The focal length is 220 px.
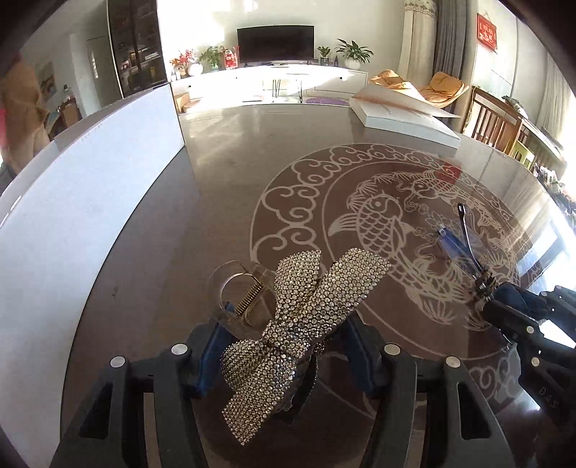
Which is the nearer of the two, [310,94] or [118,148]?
[118,148]

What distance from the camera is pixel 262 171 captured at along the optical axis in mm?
225

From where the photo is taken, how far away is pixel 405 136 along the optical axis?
0.307 m

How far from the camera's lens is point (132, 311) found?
127mm

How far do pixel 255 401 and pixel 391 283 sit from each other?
116mm

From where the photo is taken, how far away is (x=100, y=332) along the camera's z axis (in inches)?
4.50

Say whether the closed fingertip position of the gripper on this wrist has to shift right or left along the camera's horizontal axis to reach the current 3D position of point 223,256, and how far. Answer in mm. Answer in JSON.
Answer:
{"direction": "left", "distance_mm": 43}

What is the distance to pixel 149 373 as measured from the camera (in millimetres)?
61

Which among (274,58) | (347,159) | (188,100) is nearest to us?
(347,159)

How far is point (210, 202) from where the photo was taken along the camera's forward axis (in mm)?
196

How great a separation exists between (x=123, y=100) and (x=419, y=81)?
112.20 inches

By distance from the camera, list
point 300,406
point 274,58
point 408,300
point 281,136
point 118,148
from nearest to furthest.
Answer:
point 300,406, point 408,300, point 118,148, point 281,136, point 274,58

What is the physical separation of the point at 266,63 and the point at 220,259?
316.1cm

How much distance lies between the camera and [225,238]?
168 mm

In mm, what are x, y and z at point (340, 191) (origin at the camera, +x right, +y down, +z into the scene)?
(54, -55, 202)

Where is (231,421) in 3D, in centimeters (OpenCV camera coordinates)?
(-2.1, 6.9, 6.7)

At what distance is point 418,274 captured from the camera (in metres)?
0.143

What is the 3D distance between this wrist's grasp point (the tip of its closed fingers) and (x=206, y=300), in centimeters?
5.0

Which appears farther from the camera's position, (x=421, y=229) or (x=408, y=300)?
(x=421, y=229)

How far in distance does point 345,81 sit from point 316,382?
2950 mm

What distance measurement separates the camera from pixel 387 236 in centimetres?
16.6

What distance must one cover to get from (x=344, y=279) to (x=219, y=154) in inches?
9.26

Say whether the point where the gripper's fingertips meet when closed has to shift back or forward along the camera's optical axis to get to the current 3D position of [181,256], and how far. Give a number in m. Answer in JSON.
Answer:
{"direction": "forward", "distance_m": 0.027}

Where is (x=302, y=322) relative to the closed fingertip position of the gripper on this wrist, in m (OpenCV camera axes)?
(0.008, -0.005, -0.043)

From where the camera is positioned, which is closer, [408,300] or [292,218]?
[408,300]

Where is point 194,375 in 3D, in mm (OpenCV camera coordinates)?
(-31, 45, 65)

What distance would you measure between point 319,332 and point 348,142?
0.269m
